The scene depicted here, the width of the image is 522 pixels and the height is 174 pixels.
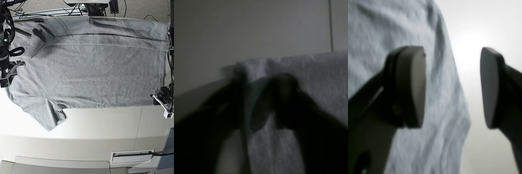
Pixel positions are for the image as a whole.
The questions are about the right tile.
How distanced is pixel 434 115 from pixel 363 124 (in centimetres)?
16.4

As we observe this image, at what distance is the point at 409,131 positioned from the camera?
0.713 feet

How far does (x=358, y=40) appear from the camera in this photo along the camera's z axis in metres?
0.20

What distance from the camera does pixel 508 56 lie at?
0.31 metres

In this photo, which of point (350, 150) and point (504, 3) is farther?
point (504, 3)

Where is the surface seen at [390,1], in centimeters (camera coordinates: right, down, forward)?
(-5.2, -10.1, 22.5)

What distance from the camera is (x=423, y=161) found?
0.22 meters

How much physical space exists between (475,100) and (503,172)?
11.0cm

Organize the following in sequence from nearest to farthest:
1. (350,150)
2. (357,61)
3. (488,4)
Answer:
(350,150) < (357,61) < (488,4)

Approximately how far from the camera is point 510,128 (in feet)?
0.28

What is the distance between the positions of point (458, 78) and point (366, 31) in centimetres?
12.4

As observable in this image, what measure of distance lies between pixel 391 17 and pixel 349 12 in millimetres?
44

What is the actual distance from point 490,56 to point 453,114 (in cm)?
15.6

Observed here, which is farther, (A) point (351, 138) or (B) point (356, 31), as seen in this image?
(B) point (356, 31)

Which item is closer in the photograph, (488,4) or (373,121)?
(373,121)

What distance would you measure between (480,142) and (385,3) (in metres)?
0.21

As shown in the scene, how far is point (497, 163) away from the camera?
265 millimetres

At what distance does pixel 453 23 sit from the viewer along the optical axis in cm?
26.5

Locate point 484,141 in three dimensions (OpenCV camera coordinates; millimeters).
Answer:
(69, 75, 261)

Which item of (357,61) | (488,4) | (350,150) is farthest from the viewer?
(488,4)

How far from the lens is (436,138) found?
0.23 m

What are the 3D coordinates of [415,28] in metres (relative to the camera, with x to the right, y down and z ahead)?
(-0.024, -0.073, 0.235)

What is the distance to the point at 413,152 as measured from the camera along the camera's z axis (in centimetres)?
21.5
